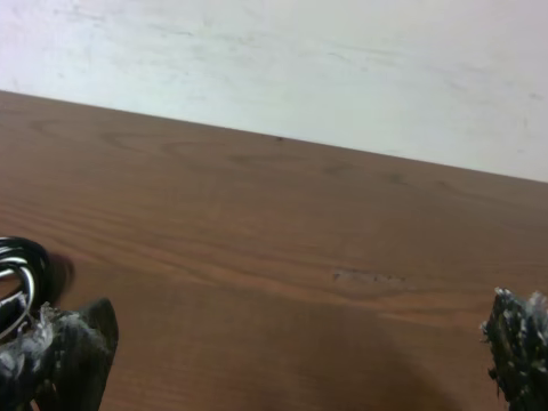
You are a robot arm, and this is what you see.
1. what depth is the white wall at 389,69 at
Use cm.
51.4 cm
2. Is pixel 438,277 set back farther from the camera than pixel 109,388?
Yes
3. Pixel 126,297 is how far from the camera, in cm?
30.6 cm
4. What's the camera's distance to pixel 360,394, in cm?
25.1 cm
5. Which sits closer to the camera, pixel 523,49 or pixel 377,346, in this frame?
Pixel 377,346
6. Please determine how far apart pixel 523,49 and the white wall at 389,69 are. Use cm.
17.5 cm
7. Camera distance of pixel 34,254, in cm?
29.9 cm
